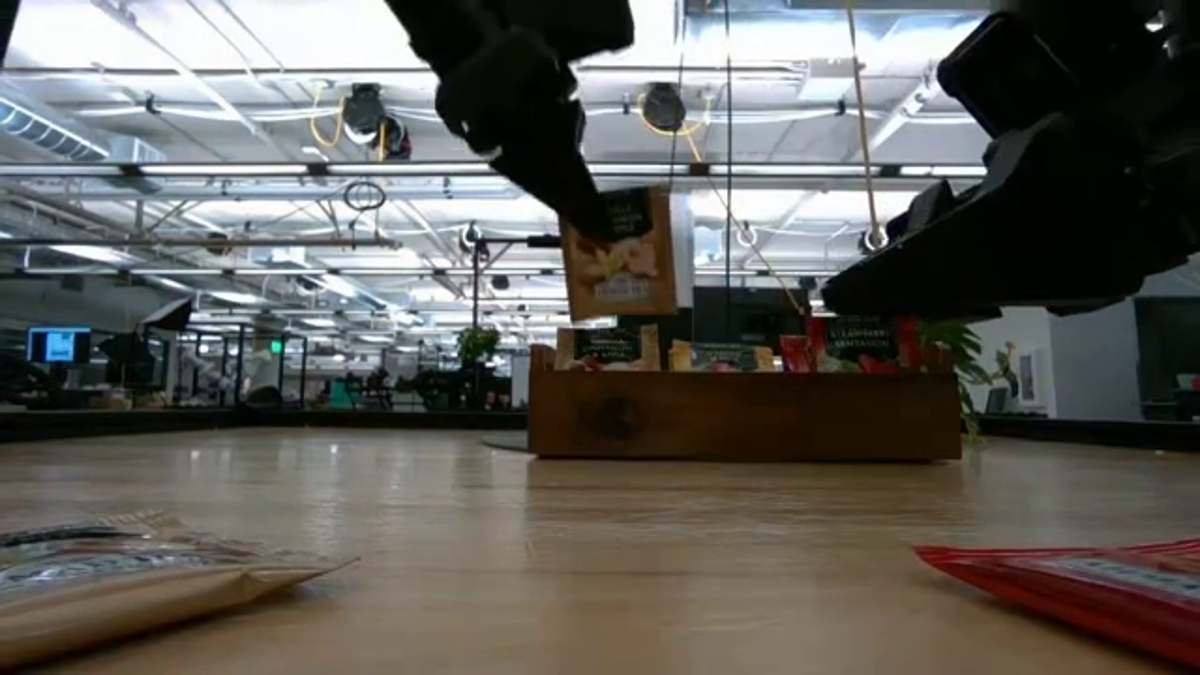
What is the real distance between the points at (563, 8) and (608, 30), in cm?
3.3
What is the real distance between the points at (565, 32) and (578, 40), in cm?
1.8
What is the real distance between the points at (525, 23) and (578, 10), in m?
0.076
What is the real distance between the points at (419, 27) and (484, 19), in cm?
8.5
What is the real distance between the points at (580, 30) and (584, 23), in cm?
1.2
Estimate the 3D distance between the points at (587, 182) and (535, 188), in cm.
2.9
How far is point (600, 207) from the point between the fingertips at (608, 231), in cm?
1.6
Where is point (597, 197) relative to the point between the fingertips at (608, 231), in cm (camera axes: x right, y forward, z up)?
-0.6, -1.2, 1.7
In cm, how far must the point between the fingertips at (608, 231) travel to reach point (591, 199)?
2.2
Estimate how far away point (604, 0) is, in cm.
31.2
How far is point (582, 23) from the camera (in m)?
0.314
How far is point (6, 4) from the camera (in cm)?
39.3
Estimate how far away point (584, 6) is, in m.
0.313
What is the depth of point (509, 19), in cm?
25.1
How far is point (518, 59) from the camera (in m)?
0.253
